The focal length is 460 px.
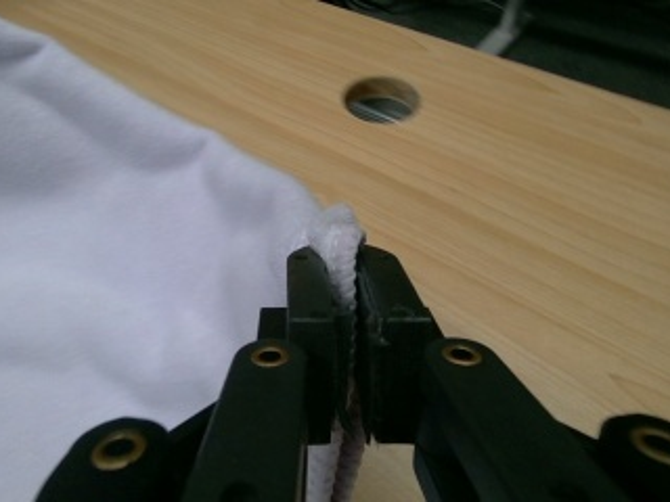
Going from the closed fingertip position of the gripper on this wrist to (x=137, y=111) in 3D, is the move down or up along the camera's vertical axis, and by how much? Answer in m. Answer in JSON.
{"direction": "up", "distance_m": 0.075}

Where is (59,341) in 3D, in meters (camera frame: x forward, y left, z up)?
(0.190, 0.121, -0.040)

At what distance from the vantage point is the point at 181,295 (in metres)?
0.20

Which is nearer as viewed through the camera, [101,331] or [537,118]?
[101,331]

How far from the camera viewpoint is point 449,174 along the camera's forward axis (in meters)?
0.26

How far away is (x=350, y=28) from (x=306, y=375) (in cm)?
34.1

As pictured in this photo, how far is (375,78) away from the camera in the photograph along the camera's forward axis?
12.36 inches

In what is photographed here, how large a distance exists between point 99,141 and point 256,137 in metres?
0.09

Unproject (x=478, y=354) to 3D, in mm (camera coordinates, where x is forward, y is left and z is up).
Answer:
(71, -22, -16)

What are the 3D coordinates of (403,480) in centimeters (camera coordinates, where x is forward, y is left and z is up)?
(17.1, -2.5, -8.5)

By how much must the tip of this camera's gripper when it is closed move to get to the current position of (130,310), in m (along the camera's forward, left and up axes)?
(0.086, 0.092, -0.021)

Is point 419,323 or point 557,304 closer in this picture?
point 419,323

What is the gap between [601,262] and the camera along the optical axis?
229 mm

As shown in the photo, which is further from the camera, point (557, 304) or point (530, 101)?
point (530, 101)

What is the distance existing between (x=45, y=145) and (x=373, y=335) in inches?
8.74

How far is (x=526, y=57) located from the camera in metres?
1.45

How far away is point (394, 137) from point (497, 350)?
140mm

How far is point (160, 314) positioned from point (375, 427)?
145mm

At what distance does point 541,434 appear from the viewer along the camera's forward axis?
0.06 metres

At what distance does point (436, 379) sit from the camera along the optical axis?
2.59 inches

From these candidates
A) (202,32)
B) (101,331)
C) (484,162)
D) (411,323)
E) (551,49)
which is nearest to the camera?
(411,323)

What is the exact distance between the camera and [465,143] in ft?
0.91

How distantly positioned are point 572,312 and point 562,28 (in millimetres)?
1655

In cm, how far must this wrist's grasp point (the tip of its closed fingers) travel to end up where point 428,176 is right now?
16.4

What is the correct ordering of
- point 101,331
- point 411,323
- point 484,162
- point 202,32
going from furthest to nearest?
point 202,32
point 484,162
point 101,331
point 411,323

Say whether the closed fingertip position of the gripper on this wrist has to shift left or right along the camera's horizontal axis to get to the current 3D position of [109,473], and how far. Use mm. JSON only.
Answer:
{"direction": "left", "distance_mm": 26}

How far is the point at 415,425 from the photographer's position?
0.256 ft
